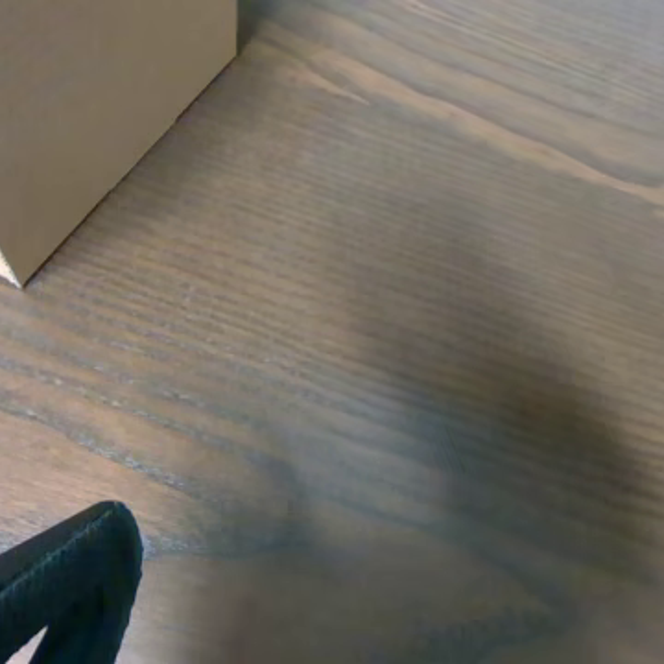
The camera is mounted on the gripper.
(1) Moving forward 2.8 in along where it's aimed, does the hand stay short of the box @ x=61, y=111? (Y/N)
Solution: Y
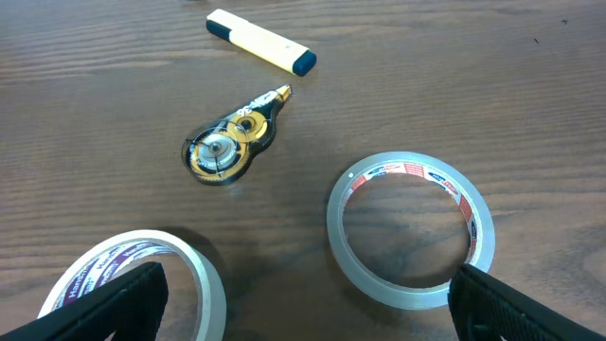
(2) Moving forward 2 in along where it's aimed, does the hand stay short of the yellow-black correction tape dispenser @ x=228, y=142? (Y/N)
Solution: Y
